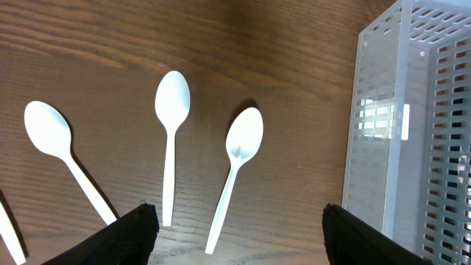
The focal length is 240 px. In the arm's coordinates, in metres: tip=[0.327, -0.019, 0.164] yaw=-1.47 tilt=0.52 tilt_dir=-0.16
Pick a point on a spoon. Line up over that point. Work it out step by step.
Spoon: pixel (246, 131)
Going straight down, the gripper lands at: (213, 170)
Error right in the picture ≈ 0.035 m
Error up in the picture ≈ 0.044 m
Picture right, in the arm's axes = (cos(yaw), sin(yaw)) = (cos(-1.47), sin(-1.47)) = (0.101, -0.995)
Picture up, in the arm's axes = (-sin(yaw), cos(yaw)) = (0.995, 0.101)
Move = error right × picture right + error up × picture up = 0.035 × (0.101, -0.995) + 0.044 × (0.995, 0.101) = (0.047, -0.030) m
New position = tip + move = (0.327, -0.019) + (0.047, -0.030) = (0.374, -0.049) m
Distance to move = √(0.047² + (-0.030)²) = 0.056 m
Already lined up (within 0.02 m)? 0.056 ≥ 0.02, so no
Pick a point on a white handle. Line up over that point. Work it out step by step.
White handle: pixel (92, 193)
Going straight down, the gripper lands at: (213, 170)
Error right in the picture ≈ -0.128 m
Error up in the picture ≈ -0.024 m
Picture right, in the arm's axes = (cos(yaw), sin(yaw)) = (cos(-1.47), sin(-1.47)) = (0.101, -0.995)
Picture up, in the arm's axes = (-sin(yaw), cos(yaw)) = (0.995, 0.101)
Move = error right × picture right + error up × picture up = -0.128 × (0.101, -0.995) + (-0.024) × (0.995, 0.101) = (-0.037, 0.125) m
New position = tip + move = (0.327, -0.019) + (-0.037, 0.125) = (0.290, 0.106) m
Distance to move = √((-0.037)² + 0.125²) = 0.130 m
Already lined up (within 0.02 m)? 0.130 ≥ 0.02, so no
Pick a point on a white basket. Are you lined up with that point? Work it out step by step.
White basket: pixel (408, 183)
Going straight down, the gripper lands at: (213, 170)
Error right in the picture ≈ 0.245 m
Error up in the picture ≈ -0.018 m
Picture right, in the arm's axes = (cos(yaw), sin(yaw)) = (cos(-1.47), sin(-1.47)) = (0.101, -0.995)
Picture up, in the arm's axes = (-sin(yaw), cos(yaw)) = (0.995, 0.101)
Move = error right × picture right + error up × picture up = 0.245 × (0.101, -0.995) + (-0.018) × (0.995, 0.101) = (0.007, -0.246) m
New position = tip + move = (0.327, -0.019) + (0.007, -0.246) = (0.334, -0.265) m
Distance to move = √(0.007² + (-0.246)²) = 0.246 m
Lined up (within 0.02 m)? 0.246 ≥ 0.02, so no
